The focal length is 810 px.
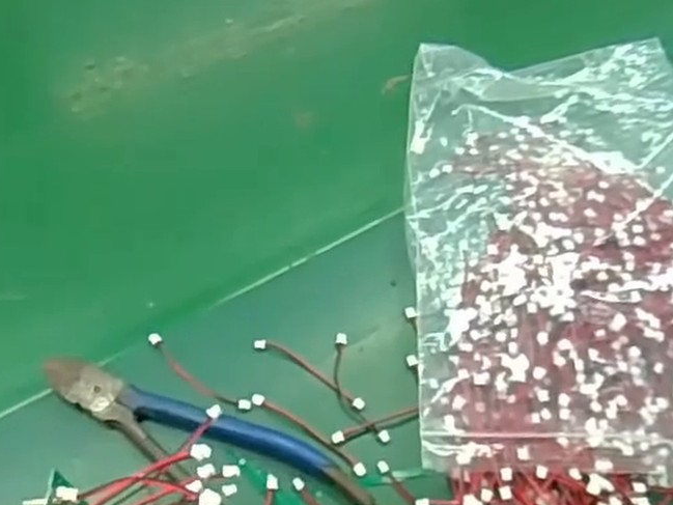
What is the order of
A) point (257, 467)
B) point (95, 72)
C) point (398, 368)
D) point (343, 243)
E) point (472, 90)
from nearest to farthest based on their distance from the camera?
point (257, 467) < point (398, 368) < point (343, 243) < point (472, 90) < point (95, 72)

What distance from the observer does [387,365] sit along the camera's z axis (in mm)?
377

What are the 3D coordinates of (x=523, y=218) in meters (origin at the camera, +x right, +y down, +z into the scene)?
(0.091, -0.017, 0.401)

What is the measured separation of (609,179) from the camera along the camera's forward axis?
42.4 centimetres

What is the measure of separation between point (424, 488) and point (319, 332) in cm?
8.4

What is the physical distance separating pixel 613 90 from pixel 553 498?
0.763 feet

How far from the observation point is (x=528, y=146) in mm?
451

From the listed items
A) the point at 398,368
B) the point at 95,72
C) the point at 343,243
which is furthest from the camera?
the point at 95,72

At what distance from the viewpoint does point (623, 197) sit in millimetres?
417

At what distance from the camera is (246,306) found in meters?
0.390

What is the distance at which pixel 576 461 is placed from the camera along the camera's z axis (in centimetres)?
34.4

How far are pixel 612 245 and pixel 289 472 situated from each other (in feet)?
0.627

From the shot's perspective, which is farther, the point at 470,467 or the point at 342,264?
the point at 342,264

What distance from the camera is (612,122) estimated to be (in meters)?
0.444

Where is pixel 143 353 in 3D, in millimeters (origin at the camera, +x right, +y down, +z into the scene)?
(-87, 45, 364)

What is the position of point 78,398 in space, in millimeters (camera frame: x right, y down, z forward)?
(-110, 62, 343)

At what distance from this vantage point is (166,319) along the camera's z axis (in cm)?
38.1

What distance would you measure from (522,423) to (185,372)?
0.148 metres

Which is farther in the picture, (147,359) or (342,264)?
(342,264)

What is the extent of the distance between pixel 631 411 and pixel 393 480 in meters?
0.108

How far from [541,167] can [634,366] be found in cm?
12.0

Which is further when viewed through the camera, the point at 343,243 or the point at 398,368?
the point at 343,243

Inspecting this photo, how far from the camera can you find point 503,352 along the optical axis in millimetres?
367
